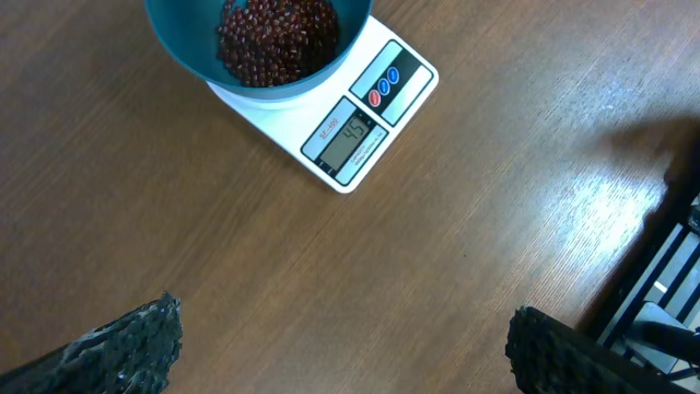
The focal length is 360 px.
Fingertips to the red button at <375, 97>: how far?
10.8 inches
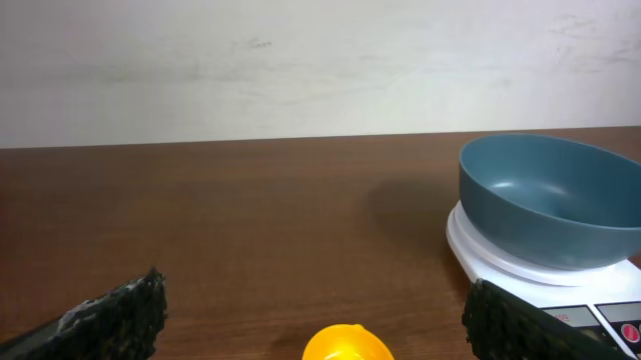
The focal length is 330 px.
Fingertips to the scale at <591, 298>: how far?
11.6 inches
